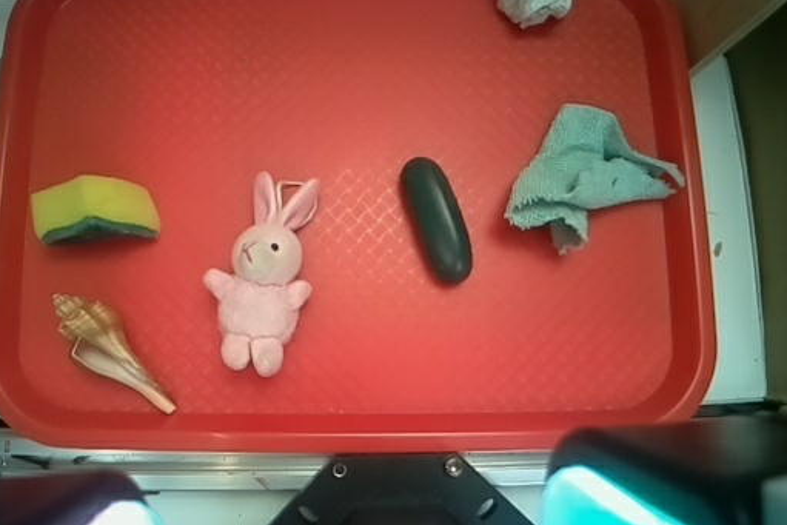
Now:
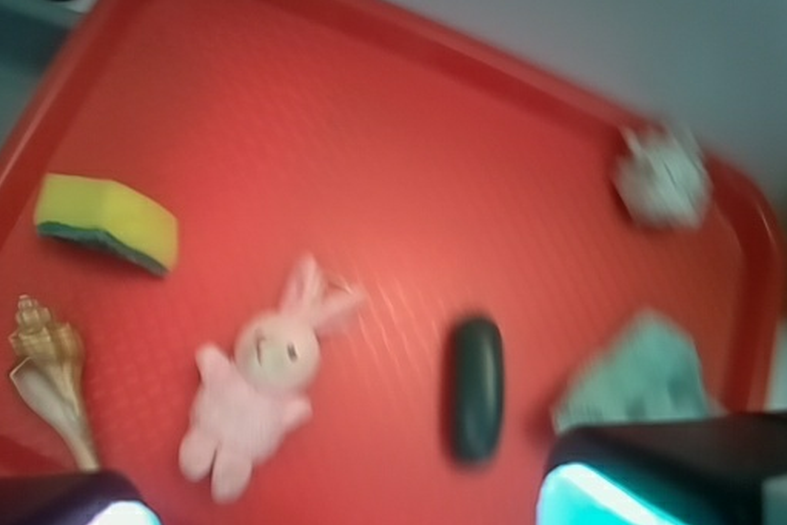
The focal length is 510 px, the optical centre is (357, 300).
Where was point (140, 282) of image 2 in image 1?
[139, 249]
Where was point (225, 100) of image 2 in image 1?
[142, 78]
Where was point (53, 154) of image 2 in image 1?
[28, 180]
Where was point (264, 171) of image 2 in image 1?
[197, 121]
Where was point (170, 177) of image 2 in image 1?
[126, 158]
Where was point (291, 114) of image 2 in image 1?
[200, 65]
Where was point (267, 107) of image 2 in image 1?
[177, 68]
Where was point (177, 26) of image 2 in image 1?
[78, 36]
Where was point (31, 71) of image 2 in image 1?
out of view
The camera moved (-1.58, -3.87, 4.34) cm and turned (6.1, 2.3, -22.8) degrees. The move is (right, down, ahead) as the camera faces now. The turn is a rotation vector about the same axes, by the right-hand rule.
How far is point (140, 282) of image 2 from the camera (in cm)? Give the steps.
Match in image 1: (139, 249)
Lens distortion: small
Without the rotation = (139, 249) rotated by (-6.1, -2.3, 22.8) degrees = (145, 217)
Disparity in y = 217 - 282 = -65 px
Pixels from centre = 217 - 300 = -83 px
Depth = (focal length × move down - pixels from centre × move ahead) / disparity = (510 × (-3.87) - (-83) × 4.34) / (-65) = (-1973.7 - (-360.22)) / (-65) = -1613.48 / (-65) = 24.8 cm
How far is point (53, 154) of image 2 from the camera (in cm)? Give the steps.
Match in image 1: (28, 180)
Lens distortion: too large to triangulate
Estimated depth ≈ 24.5 cm
